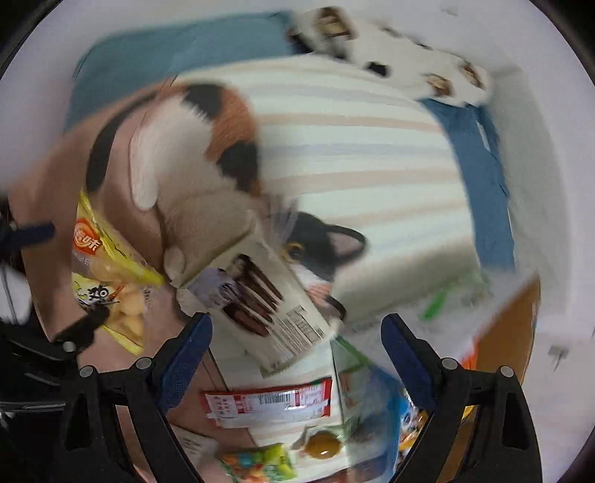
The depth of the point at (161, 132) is 6.6 in.
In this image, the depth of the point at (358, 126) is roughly 8.3 in.
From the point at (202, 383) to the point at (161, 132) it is 9.7 in.
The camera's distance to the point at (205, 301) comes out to 6.8 in.
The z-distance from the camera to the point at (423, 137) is 9.0 in.
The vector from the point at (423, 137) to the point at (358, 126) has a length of 3.9 in.
